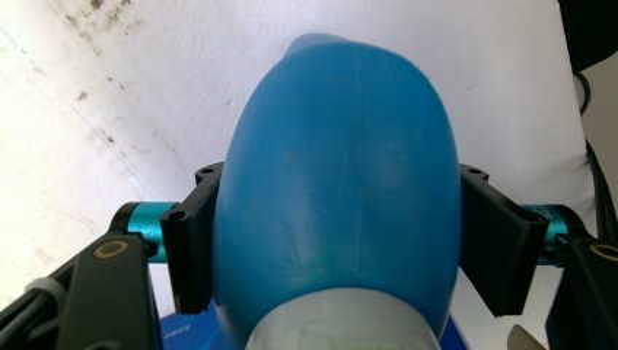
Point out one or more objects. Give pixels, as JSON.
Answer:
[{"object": "blue bottle", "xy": [335, 181]}]

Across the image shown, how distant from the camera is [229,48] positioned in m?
0.197

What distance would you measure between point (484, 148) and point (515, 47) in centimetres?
6.7

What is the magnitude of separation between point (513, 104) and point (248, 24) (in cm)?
18.3

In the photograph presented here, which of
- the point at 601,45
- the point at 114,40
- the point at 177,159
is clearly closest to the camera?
the point at 114,40

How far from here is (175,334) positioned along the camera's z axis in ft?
0.843

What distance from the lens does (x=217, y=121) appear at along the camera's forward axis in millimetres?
216

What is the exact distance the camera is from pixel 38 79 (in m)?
0.202

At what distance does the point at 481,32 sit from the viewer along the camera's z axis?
0.642 ft

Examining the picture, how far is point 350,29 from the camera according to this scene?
0.194 meters

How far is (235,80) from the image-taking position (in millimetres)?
205

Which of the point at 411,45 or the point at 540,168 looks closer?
the point at 411,45

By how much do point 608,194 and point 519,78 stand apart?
0.126 m

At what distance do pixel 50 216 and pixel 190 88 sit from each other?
0.156 metres

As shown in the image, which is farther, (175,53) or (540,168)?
(540,168)

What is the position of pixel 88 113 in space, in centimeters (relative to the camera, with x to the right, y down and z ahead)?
(-14.9, -4.2, 21.1)

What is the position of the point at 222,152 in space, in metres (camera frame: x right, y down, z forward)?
(-0.062, -0.016, 0.225)

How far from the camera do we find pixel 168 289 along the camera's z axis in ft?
0.902
